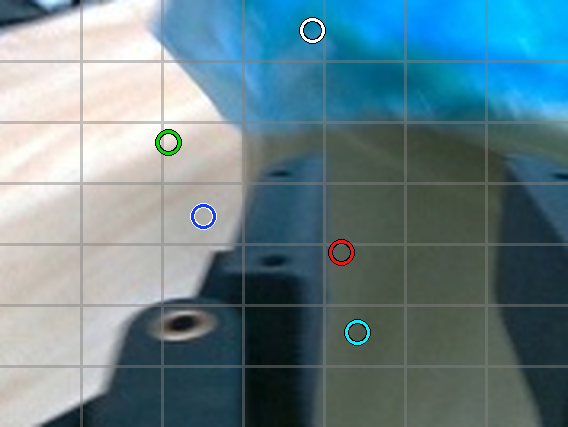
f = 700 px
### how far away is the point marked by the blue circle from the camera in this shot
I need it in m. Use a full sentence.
Looking through the camera, the point marked by the blue circle is about 0.383 m away.

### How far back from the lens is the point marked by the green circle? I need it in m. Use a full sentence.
The camera is separated from the point marked by the green circle by 0.428 m.

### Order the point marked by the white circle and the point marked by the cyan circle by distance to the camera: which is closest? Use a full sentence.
Comparing how far the point marked by the white circle and the point marked by the cyan circle are from the camera, the nearer is the point marked by the white circle.

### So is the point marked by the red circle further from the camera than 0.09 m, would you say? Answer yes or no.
Yes.

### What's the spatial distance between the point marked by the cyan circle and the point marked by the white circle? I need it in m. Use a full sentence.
The point marked by the white circle lies at a distance from the point marked by the cyan circle of about 0.103 m.

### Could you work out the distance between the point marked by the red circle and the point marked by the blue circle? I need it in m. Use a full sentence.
distance from the point marked by the red circle to the point marked by the blue circle is roughly 0.191 m

